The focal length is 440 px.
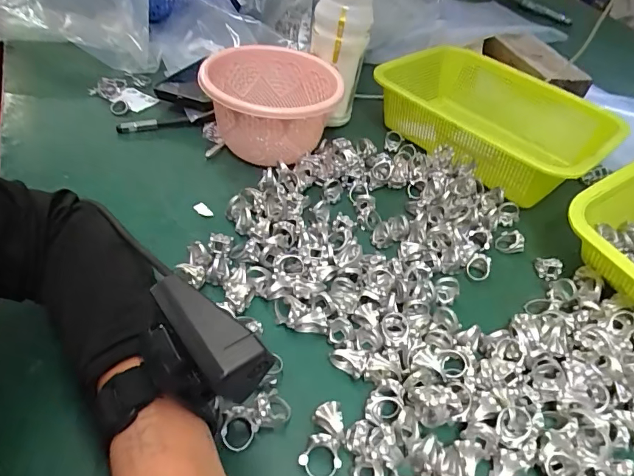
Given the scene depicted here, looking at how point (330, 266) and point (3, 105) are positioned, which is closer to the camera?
point (330, 266)

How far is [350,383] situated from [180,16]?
0.627m

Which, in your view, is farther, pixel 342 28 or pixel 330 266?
pixel 342 28

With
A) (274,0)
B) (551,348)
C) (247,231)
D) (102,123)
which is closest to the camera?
(551,348)

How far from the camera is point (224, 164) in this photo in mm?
492

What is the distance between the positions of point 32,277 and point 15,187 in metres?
0.053

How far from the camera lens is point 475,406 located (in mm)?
303

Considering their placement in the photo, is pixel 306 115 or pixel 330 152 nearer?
pixel 306 115

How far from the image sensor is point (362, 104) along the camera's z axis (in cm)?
64.7

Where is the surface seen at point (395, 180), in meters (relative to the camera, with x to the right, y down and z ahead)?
(0.086, -0.063, 0.484)

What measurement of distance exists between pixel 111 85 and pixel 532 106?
1.931 feet

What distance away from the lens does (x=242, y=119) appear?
426mm

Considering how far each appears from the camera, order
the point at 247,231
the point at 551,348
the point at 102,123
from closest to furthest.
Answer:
the point at 551,348 → the point at 247,231 → the point at 102,123

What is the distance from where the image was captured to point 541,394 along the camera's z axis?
0.315 m

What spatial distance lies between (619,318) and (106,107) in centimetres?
57.8

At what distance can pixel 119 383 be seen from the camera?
21.4cm

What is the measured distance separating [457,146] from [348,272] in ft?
0.872

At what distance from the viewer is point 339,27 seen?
0.477 m

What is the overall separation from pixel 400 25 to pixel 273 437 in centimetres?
65.7

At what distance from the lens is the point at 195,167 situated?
1.598 feet

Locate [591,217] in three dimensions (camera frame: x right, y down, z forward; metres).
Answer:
(0.252, -0.019, 0.408)

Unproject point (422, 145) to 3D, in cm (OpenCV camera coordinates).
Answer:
(13.5, -11.8, 56.6)

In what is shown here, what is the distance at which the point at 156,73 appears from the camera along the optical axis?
59.5 cm
